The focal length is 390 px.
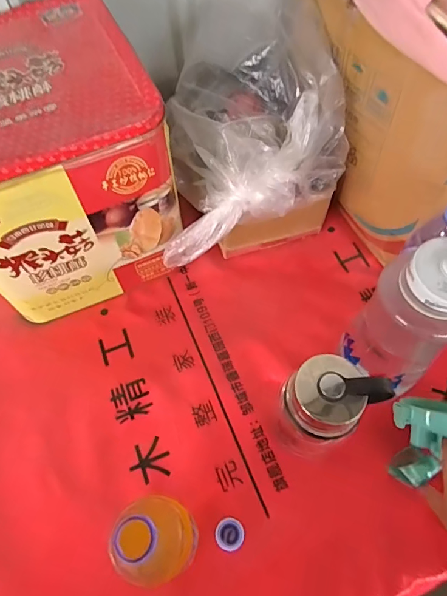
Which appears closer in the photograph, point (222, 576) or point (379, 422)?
point (222, 576)

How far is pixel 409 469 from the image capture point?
0.465 metres

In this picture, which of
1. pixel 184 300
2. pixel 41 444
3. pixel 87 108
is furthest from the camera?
pixel 184 300

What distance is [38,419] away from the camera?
20.79 inches

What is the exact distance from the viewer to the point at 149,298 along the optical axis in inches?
24.02

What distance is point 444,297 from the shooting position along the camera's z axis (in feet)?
1.072

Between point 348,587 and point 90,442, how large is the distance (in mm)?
341

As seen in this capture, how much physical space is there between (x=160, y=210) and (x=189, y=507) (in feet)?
1.188

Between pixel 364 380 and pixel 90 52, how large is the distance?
457 millimetres

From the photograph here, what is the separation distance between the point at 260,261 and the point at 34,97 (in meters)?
0.376

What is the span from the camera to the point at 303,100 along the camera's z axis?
0.459 metres

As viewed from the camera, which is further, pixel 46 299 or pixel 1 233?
pixel 46 299

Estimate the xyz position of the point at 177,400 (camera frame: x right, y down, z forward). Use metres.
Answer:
(-0.062, 0.138, 0.528)

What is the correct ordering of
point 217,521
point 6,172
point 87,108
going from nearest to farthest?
point 6,172, point 87,108, point 217,521

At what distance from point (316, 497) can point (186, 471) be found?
6.22 inches

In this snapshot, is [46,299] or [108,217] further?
[46,299]

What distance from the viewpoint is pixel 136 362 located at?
0.558 metres

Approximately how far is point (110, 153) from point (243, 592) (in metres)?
0.480

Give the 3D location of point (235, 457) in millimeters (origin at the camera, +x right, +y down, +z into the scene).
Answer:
(15, 200, 494)

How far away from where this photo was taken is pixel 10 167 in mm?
365

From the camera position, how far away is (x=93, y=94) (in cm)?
41.5

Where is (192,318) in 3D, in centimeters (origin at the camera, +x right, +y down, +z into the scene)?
(-4.7, 3.1, 59.1)

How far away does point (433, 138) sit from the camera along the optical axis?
42.7cm
